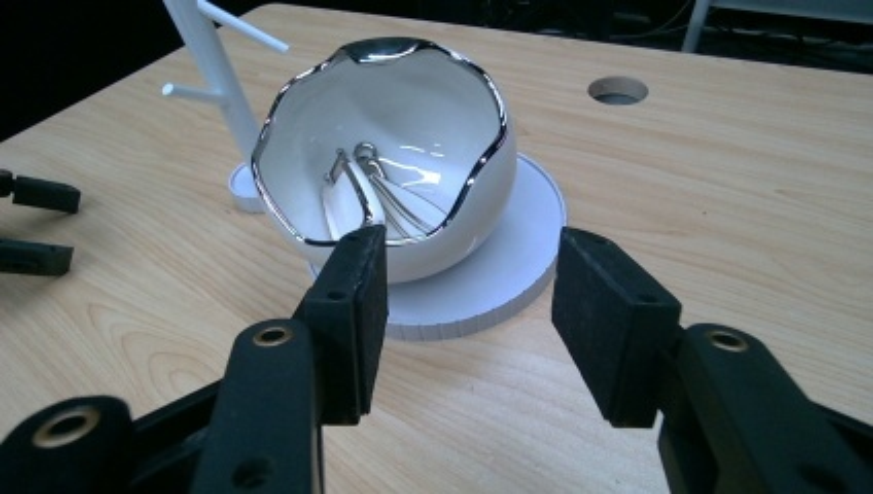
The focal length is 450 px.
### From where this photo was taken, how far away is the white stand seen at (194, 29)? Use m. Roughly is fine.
About 0.26 m from the camera.

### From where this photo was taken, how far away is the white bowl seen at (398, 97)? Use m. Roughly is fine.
About 0.27 m from the camera.

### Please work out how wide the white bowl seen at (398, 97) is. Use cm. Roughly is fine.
Roughly 12 cm.

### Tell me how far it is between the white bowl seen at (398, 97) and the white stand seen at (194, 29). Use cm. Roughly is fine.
Around 12 cm, point to point.

